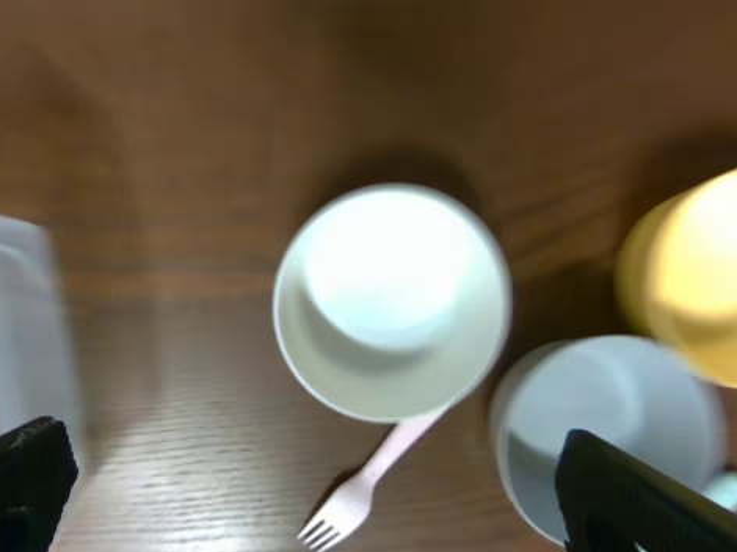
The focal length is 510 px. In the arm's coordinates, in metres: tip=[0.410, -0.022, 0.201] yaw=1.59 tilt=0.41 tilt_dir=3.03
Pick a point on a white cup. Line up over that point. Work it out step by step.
White cup: at (606, 384)
Spot straight below the gripper: (289, 341)
Error right in the image ~ 0.198 m
Error up in the image ~ -0.035 m
Image right, in the arm's axes = (cos(yaw), sin(yaw)) = (cos(1.59), sin(1.59)) = (-0.019, 1.000)
Image up, in the arm's axes = (-sin(yaw), cos(yaw)) = (-1.000, -0.019)
Move = error right * image right + error up * image up = 0.198 * (-0.019, 1.000) + (-0.035) * (-1.000, -0.019) = (0.031, 0.199) m
Goal = tip + move = (0.410, -0.022) + (0.031, 0.199) = (0.441, 0.177) m
Length of the move = sqrt(0.031**2 + 0.199**2) = 0.201 m
Lined up before the move (within 0.02 m)? 0.201 >= 0.02, so no
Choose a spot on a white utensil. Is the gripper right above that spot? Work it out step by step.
White utensil: at (345, 510)
Spot straight below the gripper: (289, 341)
Error right in the image ~ 0.035 m
Error up in the image ~ -0.108 m
Image right, in the arm's axes = (cos(yaw), sin(yaw)) = (cos(1.59), sin(1.59)) = (-0.019, 1.000)
Image up, in the arm's axes = (-sin(yaw), cos(yaw)) = (-1.000, -0.019)
Move = error right * image right + error up * image up = 0.035 * (-0.019, 1.000) + (-0.108) * (-1.000, -0.019) = (0.107, 0.037) m
Goal = tip + move = (0.410, -0.022) + (0.107, 0.037) = (0.517, 0.015) m
Length of the move = sqrt(0.107**2 + 0.037**2) = 0.113 m
Lined up (within 0.02 m)? 0.113 >= 0.02, so no
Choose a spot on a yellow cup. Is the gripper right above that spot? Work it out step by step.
Yellow cup: at (714, 273)
Spot straight below the gripper: (289, 341)
Error right in the image ~ 0.265 m
Error up in the image ~ 0.035 m
Image right, in the arm's axes = (cos(yaw), sin(yaw)) = (cos(1.59), sin(1.59)) = (-0.019, 1.000)
Image up, in the arm's axes = (-sin(yaw), cos(yaw)) = (-1.000, -0.019)
Move = error right * image right + error up * image up = 0.265 * (-0.019, 1.000) + 0.035 * (-1.000, -0.019) = (-0.040, 0.264) m
Goal = tip + move = (0.410, -0.022) + (-0.040, 0.264) = (0.370, 0.242) m
Length of the move = sqrt((-0.040)**2 + 0.264**2) = 0.267 m
Lined up (within 0.02 m)? 0.267 >= 0.02, so no
